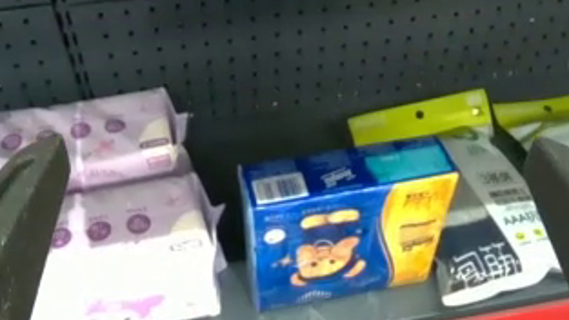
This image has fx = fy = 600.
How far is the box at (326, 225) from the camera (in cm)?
47.4
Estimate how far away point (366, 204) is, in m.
0.45
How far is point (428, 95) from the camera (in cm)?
74.6
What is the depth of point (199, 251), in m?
0.47
